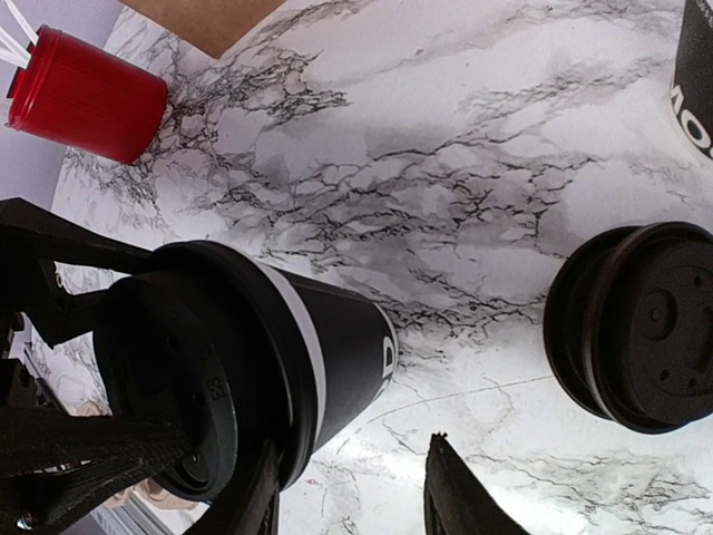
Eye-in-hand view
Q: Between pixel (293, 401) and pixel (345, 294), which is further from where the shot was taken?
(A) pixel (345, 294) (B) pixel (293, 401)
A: A
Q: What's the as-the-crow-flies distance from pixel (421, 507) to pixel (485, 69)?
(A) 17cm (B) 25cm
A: B
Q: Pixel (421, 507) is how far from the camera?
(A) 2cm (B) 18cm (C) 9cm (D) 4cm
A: B
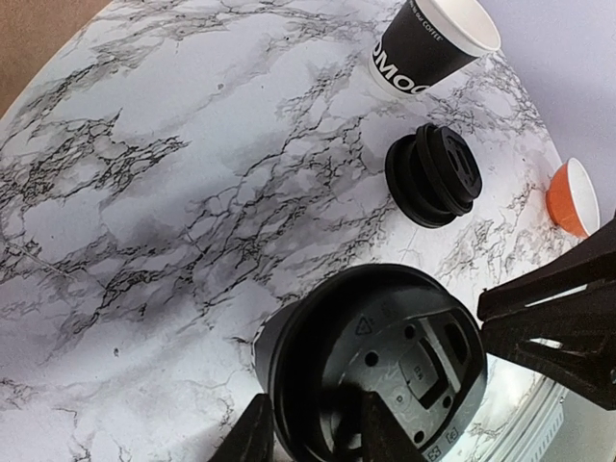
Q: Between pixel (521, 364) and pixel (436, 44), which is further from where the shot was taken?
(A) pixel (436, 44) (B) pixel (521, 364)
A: A
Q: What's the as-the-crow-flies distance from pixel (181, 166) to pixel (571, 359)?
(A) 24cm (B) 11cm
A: A
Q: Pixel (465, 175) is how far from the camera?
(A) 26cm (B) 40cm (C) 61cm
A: A
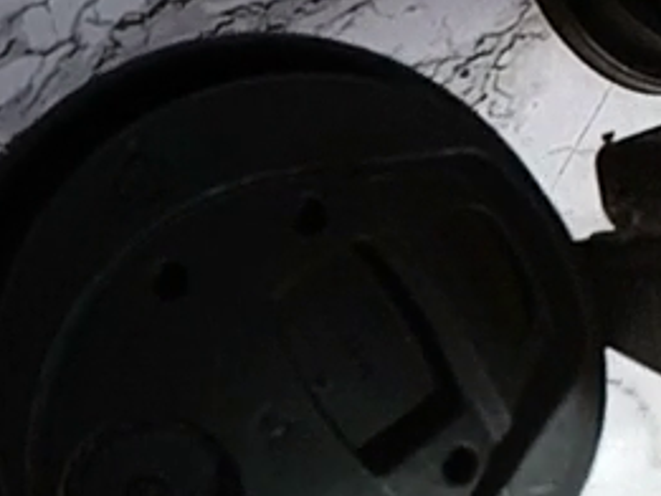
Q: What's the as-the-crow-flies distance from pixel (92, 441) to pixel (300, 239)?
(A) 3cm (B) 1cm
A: A
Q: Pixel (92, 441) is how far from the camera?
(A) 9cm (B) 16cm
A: A
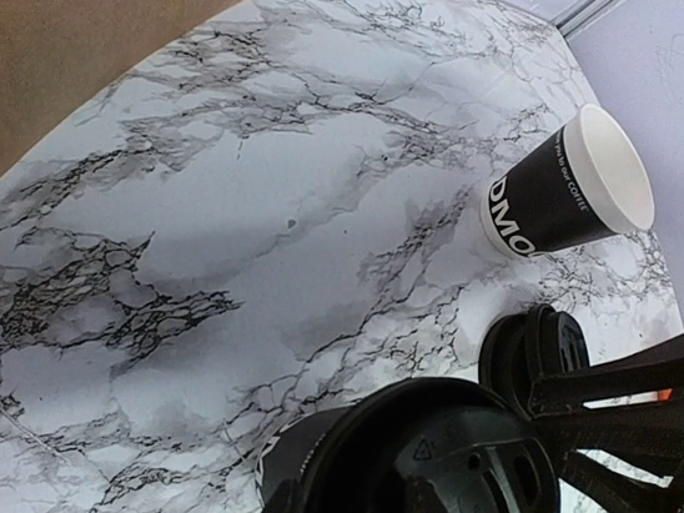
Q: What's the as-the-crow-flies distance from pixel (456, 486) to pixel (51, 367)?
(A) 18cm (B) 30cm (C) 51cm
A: A
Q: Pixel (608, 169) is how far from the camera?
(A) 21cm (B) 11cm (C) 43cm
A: A
